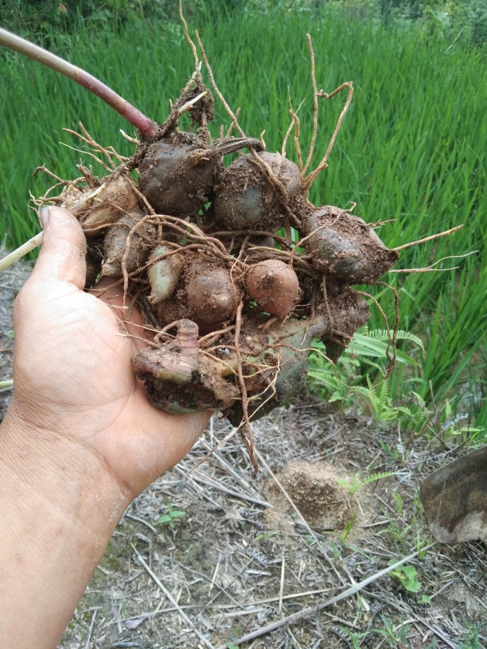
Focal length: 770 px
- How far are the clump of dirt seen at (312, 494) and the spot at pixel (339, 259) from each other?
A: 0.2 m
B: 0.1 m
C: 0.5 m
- C
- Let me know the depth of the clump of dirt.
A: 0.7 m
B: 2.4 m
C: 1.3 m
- C
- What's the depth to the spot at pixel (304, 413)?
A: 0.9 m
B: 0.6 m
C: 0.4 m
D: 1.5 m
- D
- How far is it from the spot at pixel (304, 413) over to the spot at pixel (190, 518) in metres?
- 0.3 m
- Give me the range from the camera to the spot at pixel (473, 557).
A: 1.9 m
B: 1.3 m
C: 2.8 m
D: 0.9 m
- B
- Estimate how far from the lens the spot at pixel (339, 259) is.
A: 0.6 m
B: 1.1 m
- B
